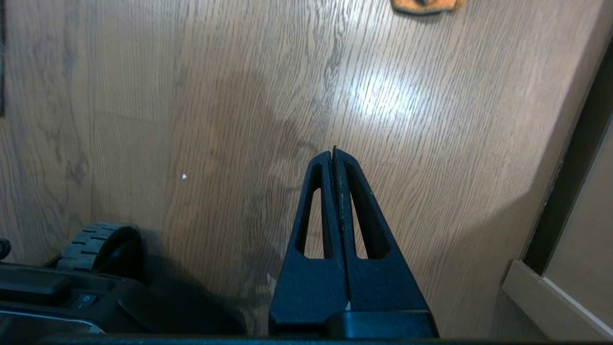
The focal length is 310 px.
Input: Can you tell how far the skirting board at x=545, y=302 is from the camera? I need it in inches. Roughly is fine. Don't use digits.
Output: seventeen inches
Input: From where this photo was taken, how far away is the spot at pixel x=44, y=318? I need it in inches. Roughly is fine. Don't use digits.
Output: twelve inches
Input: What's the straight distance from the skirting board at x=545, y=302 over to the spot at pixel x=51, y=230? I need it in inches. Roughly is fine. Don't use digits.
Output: thirty-three inches
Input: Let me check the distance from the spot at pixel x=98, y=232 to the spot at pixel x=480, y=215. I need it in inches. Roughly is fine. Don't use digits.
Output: twenty-four inches
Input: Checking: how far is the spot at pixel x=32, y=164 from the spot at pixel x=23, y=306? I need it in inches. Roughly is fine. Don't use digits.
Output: thirteen inches
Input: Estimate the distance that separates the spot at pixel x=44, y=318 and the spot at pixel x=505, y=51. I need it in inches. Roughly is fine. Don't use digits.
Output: twenty-seven inches
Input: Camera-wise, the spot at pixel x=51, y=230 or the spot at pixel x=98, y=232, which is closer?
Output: the spot at pixel x=98, y=232
